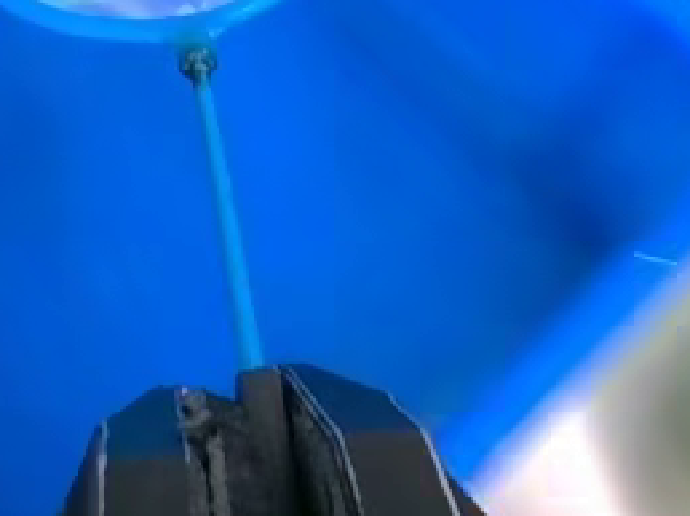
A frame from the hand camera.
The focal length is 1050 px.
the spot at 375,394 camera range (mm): 80
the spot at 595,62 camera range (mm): 244
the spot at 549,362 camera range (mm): 191
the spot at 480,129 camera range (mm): 262
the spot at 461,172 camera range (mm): 260
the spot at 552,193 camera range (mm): 260
